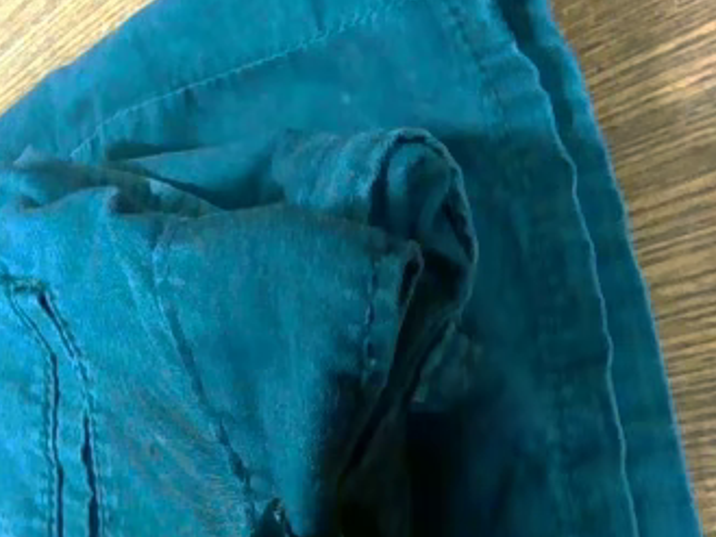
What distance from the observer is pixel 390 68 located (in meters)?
0.138

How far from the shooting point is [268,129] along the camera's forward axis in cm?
15.3

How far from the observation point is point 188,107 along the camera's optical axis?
165mm

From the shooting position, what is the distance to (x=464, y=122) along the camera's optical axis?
0.420 feet

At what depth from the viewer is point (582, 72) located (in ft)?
0.444

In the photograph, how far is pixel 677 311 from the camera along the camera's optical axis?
0.397 ft

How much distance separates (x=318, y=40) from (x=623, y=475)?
10.1 centimetres

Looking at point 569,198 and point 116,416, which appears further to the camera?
point 116,416

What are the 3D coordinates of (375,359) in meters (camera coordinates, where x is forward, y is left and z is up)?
(0.100, -0.002, -0.013)

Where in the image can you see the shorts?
(188, 320)

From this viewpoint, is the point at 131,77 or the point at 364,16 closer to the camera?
the point at 364,16

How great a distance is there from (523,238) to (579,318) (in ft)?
0.052

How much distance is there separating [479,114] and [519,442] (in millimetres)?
57

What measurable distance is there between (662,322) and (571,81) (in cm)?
4.4

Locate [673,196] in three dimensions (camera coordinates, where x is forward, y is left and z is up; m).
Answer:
(0.124, -0.054, 0.012)

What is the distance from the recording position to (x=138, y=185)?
0.512 ft

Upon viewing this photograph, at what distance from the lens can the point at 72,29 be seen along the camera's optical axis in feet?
0.751

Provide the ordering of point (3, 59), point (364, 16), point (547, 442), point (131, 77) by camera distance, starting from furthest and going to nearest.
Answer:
point (3, 59), point (131, 77), point (364, 16), point (547, 442)
